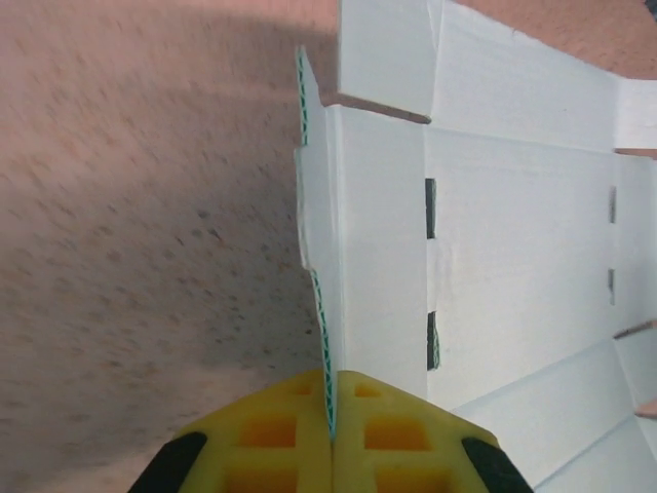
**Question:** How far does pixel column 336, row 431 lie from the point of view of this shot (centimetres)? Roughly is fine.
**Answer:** 6 centimetres from the camera.

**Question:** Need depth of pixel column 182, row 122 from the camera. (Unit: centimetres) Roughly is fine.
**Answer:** I'd say 18 centimetres.

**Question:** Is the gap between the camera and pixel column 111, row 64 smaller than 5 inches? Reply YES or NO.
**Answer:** NO

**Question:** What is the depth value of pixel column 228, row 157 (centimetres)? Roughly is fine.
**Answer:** Close to 18 centimetres.

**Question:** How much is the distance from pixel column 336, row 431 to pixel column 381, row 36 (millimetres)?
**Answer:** Just about 109 millimetres.

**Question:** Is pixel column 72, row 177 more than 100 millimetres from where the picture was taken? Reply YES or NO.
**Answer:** YES

